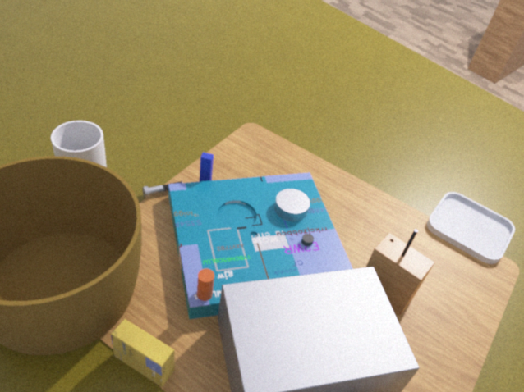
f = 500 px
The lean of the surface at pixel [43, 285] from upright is 90°.
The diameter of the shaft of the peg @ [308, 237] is 0.015 metres.
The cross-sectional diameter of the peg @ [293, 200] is 0.045 metres.
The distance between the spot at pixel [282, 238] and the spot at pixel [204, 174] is 0.146 metres.
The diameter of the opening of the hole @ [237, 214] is 0.051 metres.
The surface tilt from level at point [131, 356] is 90°.
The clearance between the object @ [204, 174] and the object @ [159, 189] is 0.022 metres.
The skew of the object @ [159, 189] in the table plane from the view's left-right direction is 25°.
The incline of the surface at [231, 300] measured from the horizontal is 0°.
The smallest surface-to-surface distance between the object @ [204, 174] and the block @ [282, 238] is 0.006 metres.
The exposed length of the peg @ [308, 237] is 0.008 metres.
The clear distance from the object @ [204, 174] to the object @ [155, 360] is 0.248 metres.
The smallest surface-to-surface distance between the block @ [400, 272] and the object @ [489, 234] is 0.120 metres.
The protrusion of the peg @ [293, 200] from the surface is 0.016 metres.
